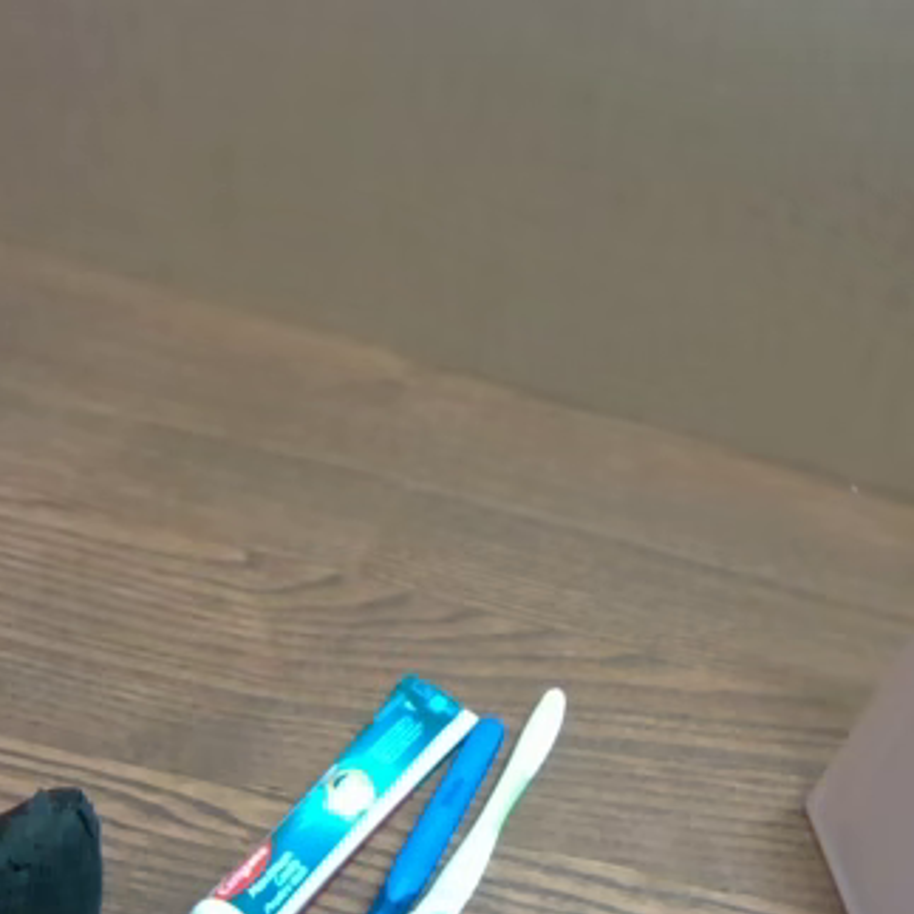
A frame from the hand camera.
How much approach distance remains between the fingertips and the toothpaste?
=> 181 mm.
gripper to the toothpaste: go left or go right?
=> Left.
